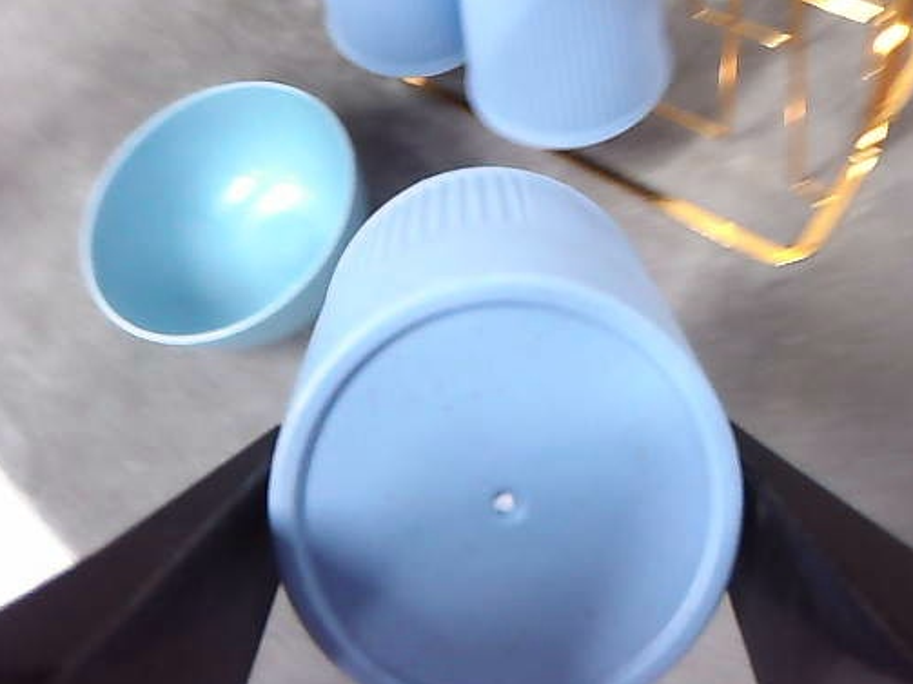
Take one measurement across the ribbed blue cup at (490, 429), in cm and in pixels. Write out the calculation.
Actual span ≈ 5.1 cm
Opposite edges: (282, 429), (728, 429)
Span in the image = 728 − 282 = 446 px
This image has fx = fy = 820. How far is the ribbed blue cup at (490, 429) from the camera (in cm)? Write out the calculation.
Distance = focal length × actual span ÷ span in the image = 820 × 5.1 ÷ 446 = 9.4 cm
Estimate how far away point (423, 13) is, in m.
0.33
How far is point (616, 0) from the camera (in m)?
0.27
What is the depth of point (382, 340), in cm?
9.1
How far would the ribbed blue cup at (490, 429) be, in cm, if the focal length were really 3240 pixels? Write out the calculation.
Distance = focal length × actual span ÷ span in the image = 3240 × 5.1 ÷ 446 = 37.0 cm
